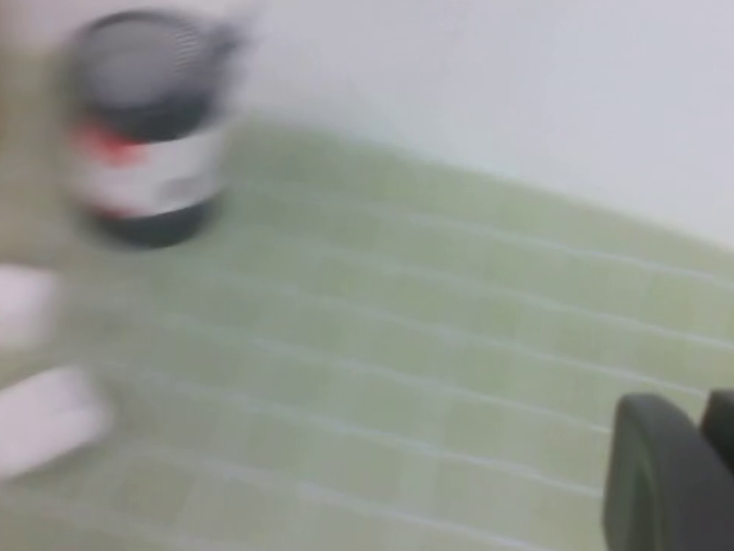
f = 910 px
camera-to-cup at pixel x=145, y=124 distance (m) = 0.461
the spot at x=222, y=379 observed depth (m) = 0.480
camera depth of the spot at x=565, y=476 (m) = 0.472
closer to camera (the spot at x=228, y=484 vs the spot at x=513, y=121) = spot at x=228, y=484
